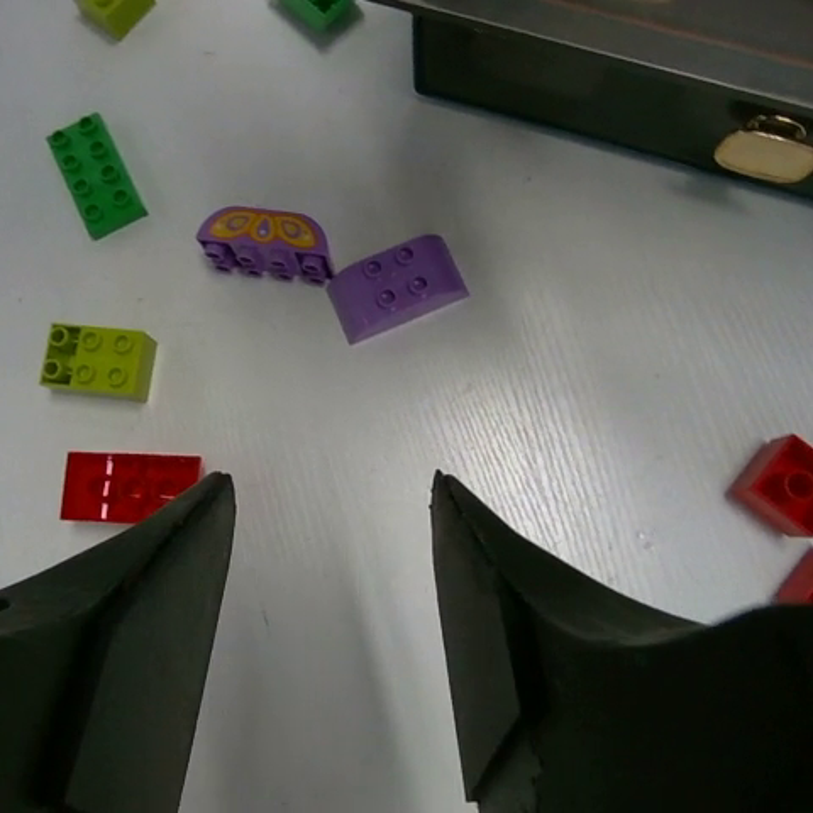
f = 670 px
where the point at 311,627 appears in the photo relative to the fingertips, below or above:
below
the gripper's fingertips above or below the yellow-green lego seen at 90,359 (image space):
below
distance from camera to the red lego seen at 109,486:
303 mm
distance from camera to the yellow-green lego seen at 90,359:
317 mm
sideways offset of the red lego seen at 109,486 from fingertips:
109 mm to the left
